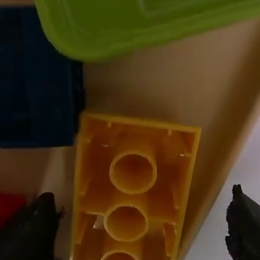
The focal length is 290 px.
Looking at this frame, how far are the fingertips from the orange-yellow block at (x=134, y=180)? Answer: I'd put it at 0.8 inches.
